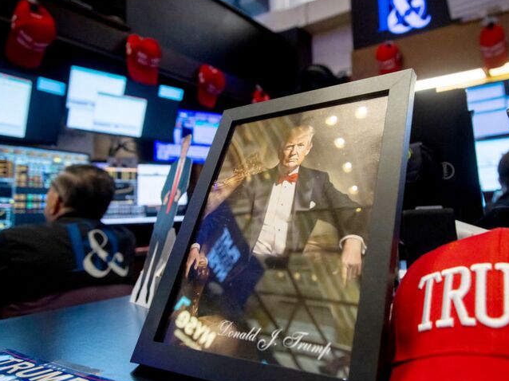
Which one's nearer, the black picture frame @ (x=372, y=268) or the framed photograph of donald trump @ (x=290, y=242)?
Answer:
The black picture frame is nearer.
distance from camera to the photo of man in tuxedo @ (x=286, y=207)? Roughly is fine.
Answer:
Somewhere near 480 millimetres.
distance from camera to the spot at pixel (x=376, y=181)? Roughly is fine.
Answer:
Roughly 429 millimetres from the viewpoint.
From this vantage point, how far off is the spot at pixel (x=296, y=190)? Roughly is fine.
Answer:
I'd estimate 479 millimetres.
